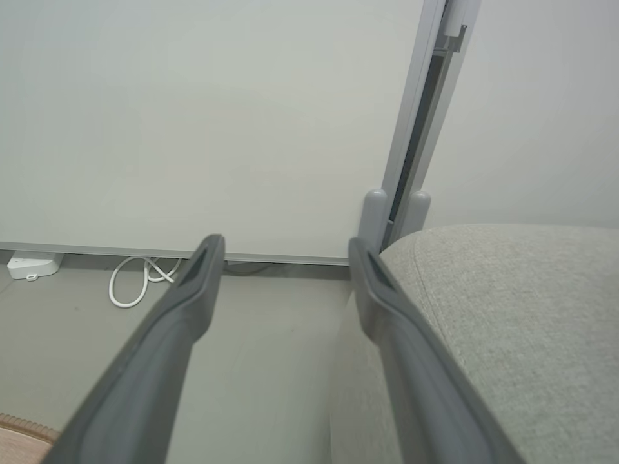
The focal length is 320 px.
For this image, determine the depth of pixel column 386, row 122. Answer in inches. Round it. It's about 20 inches away.
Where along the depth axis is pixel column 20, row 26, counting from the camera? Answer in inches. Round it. Depth: 16 inches.
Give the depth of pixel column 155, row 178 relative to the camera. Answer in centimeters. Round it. It's roughly 55 centimeters from the lens.
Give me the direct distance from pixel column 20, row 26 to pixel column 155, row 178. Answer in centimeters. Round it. Around 28 centimeters, point to point.
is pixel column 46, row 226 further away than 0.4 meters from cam yes
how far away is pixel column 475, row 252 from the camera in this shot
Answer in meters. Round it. Roughly 0.26 meters.
